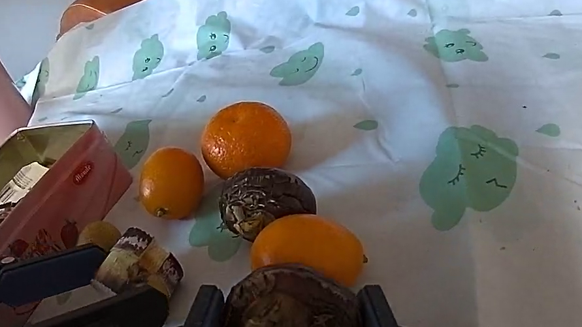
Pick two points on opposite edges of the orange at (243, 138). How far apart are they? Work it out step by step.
Actual size ≈ 4.7 cm
Endpoints: (201, 147), (289, 129)
Size in the image = √((289 − 201)² + (147 − 129)²) = 90 px
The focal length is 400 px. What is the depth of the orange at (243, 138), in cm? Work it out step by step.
Depth = focal length × actual size ÷ size in the image = 400 × 4.7 ÷ 90 = 20.9 cm
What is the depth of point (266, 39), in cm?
37.2
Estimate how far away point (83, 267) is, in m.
0.162
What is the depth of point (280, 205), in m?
0.156
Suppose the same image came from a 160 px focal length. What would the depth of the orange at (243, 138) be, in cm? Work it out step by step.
Depth = focal length × actual size ÷ size in the image = 160 × 4.7 ÷ 90 = 8.4 cm
